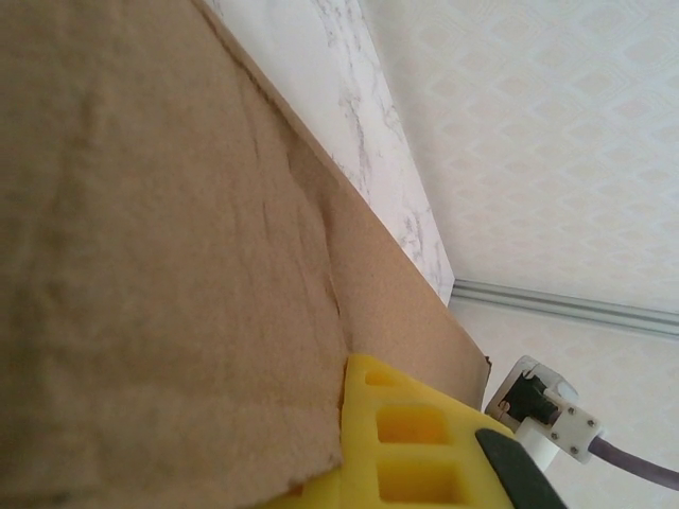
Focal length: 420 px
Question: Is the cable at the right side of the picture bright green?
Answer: No, it's purple.

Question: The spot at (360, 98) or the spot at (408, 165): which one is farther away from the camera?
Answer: The spot at (408, 165).

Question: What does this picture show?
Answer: It shows a close, tilted view of creased brown cardboard beside a yellow gripper-like part, with a marbled surface and a patterned wall behind.

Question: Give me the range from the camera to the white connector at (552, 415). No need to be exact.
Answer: About 193 millimetres.

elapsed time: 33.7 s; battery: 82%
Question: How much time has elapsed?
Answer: 33.7 s

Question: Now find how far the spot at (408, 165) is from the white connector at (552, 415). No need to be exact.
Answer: About 384 millimetres.

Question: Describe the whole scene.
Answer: A brown cardboard surface with creases and a torn-looking edge fills the left side of a tilted view. At the bottom is a yellow part with rectangular openings and a dark pad, next to a white fitting with a purple cable. Behind them are a white marbled surface and a pale wall with a diamond pattern.

